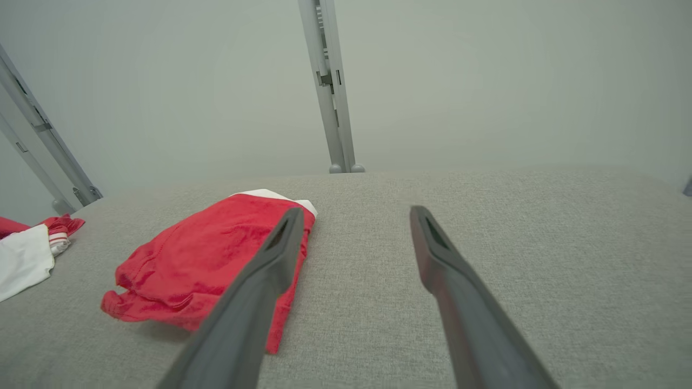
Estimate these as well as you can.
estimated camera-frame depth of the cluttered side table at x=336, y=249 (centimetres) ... not visible
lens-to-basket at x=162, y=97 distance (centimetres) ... can't see any basket
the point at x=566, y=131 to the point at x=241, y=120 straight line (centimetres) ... 85.6
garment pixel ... x=211, y=260
